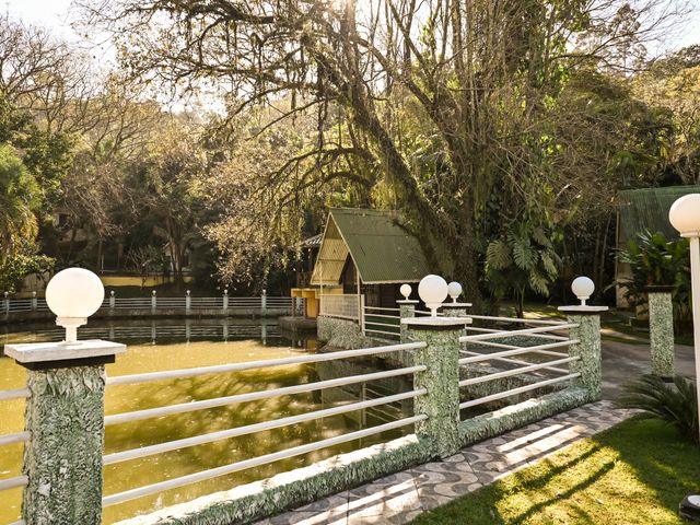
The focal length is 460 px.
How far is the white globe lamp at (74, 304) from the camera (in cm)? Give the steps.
Endpoints: (73, 267), (73, 342)
Real span ≈ 37.8 cm
Span in pixels = 342 − 267 = 75 px
Depth = focal length × real span ÷ span in pixels = 460 × 37.8 ÷ 75 = 231.8 cm
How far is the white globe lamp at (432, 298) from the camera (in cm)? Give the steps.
Endpoints: (432, 274), (432, 316)
Real span ≈ 37.8 cm
Span in pixels = 316 − 274 = 42 px
Depth = focal length × real span ÷ span in pixels = 460 × 37.8 ÷ 42 = 414.0 cm
